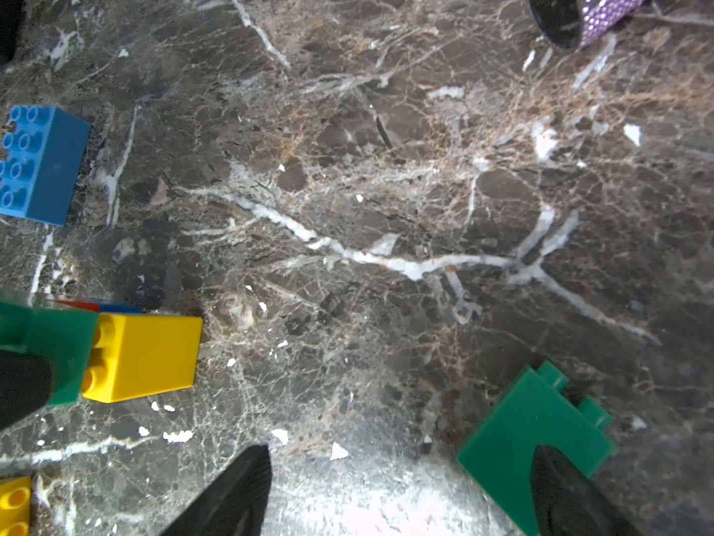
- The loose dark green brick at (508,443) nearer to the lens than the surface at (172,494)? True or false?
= true
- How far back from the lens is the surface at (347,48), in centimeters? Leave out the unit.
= 17.0
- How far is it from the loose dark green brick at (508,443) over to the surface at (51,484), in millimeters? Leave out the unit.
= 245
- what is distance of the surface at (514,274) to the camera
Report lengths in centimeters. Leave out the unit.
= 12.5
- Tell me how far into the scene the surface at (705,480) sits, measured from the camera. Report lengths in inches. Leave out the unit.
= 3.7
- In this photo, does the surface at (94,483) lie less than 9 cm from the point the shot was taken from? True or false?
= false
